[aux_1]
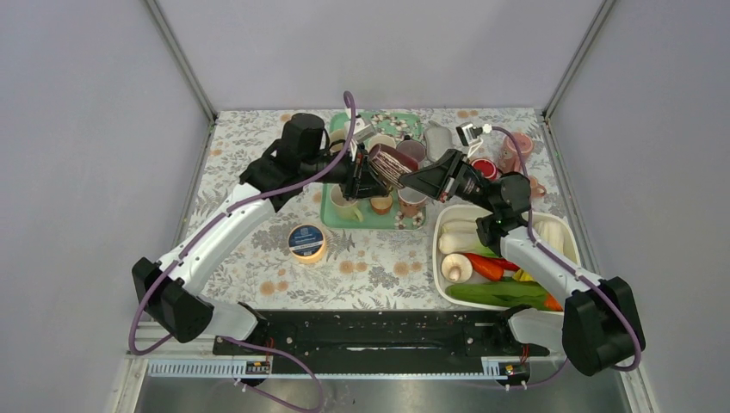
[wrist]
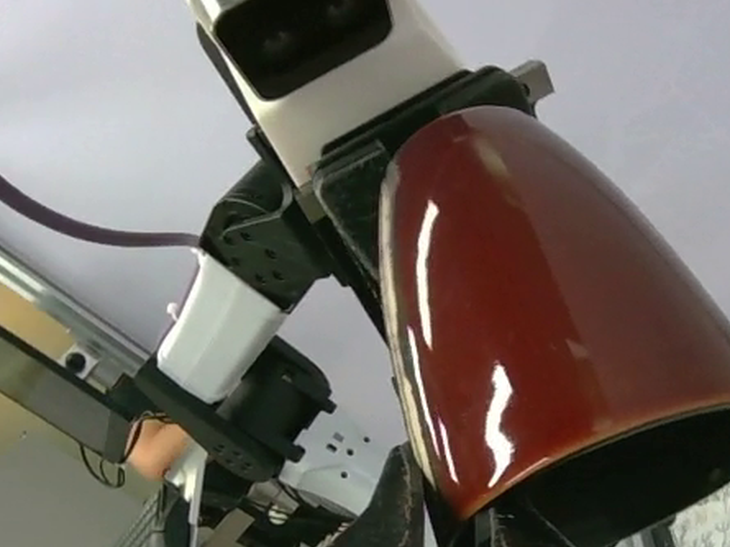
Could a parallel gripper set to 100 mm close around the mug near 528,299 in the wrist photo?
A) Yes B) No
A

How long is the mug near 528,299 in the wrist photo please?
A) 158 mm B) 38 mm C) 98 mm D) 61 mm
C

